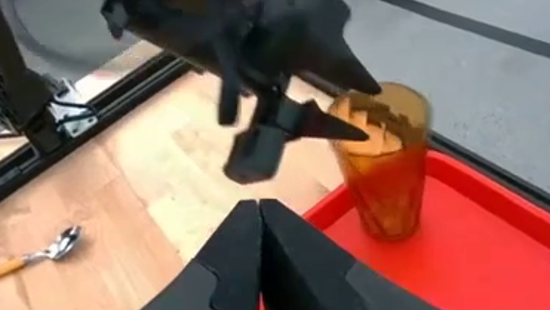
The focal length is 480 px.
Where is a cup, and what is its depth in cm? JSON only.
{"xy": [381, 162], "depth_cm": 41.4}
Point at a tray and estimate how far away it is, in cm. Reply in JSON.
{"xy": [497, 260], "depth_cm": 46.5}
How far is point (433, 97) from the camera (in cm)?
169.5
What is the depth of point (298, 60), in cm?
33.5
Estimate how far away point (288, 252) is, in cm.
7.7
